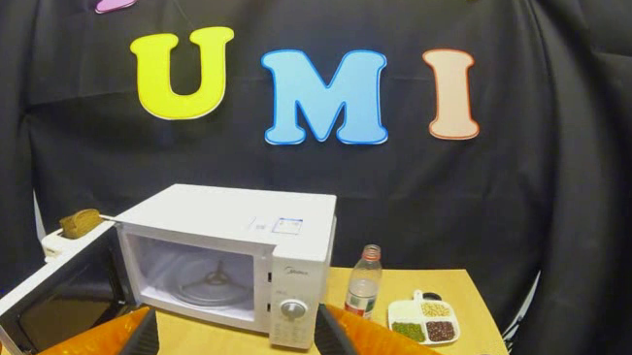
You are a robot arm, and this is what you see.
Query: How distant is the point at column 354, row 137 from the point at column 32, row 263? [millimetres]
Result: 1168 mm
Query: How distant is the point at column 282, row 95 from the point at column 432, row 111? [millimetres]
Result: 429 mm
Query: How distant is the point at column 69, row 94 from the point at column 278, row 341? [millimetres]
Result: 987 mm
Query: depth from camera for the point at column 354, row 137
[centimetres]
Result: 85.9 cm
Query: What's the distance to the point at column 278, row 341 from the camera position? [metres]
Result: 0.500 m
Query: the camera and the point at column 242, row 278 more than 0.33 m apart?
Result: yes
